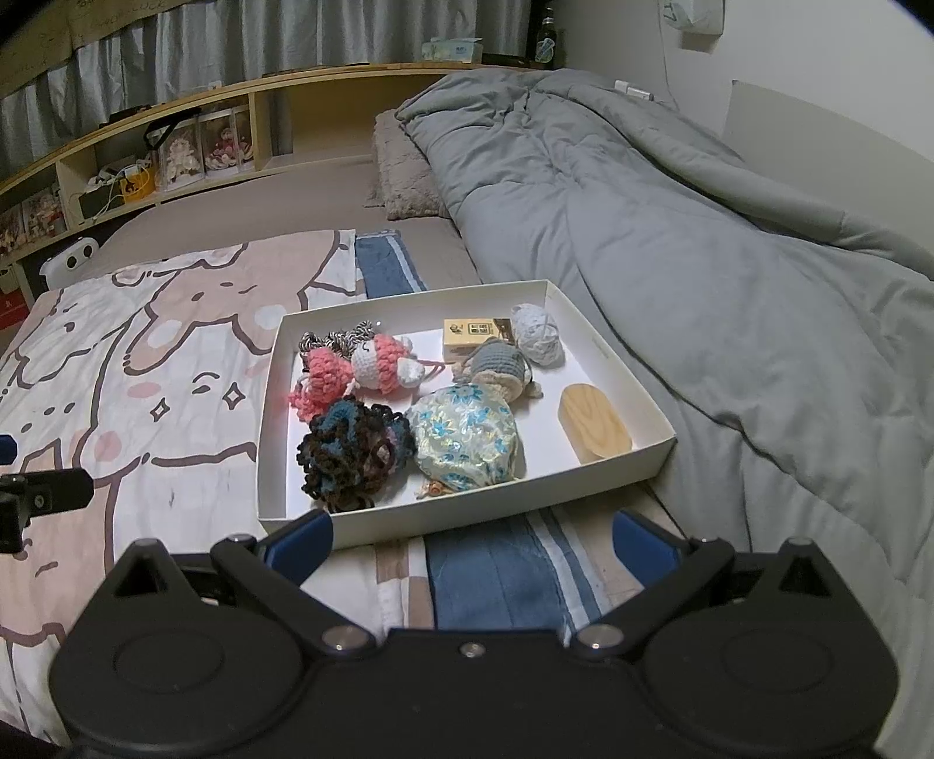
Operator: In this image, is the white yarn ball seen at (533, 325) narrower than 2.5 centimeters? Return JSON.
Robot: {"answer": false}
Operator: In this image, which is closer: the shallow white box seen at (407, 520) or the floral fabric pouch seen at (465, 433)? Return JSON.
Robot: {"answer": "shallow white box"}
